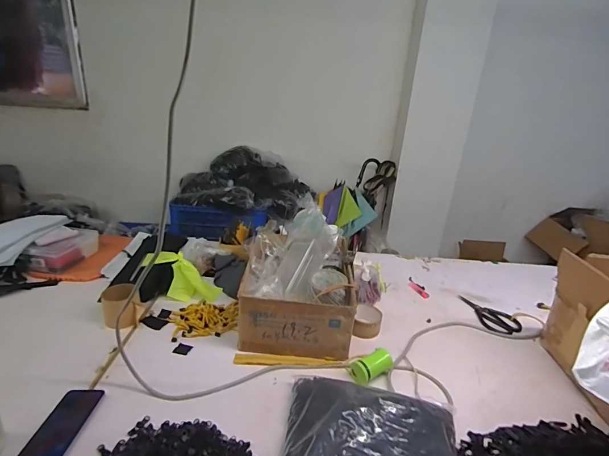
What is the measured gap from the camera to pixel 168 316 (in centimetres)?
90.9

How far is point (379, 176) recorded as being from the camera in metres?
2.503

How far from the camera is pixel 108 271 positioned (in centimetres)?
107.8

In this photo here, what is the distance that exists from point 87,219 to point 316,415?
6.928 ft

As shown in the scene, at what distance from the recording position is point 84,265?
1.102m

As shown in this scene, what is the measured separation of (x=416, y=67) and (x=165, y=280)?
6.540ft

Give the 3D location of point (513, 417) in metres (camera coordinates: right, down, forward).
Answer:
(0.403, 0.367, 0.706)

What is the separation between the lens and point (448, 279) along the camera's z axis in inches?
47.40

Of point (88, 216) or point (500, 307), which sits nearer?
point (500, 307)

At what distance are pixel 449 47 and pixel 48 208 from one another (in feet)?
8.602

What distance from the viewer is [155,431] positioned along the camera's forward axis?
618 millimetres

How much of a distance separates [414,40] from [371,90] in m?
0.398

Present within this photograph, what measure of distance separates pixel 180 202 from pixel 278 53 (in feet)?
3.894

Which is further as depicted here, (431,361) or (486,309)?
(486,309)

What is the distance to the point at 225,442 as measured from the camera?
0.611m

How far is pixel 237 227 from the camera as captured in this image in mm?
1205

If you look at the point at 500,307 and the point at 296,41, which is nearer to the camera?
the point at 500,307

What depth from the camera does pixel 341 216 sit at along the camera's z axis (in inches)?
91.21

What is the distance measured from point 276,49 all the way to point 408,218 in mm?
1500

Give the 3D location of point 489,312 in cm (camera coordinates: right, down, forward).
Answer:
(53.1, 24.2, 104.5)

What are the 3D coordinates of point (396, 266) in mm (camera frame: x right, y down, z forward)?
(324, 134, 1275)

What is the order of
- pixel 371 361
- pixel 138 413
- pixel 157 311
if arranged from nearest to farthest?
1. pixel 138 413
2. pixel 371 361
3. pixel 157 311

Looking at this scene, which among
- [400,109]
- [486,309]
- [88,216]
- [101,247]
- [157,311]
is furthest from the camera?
[400,109]
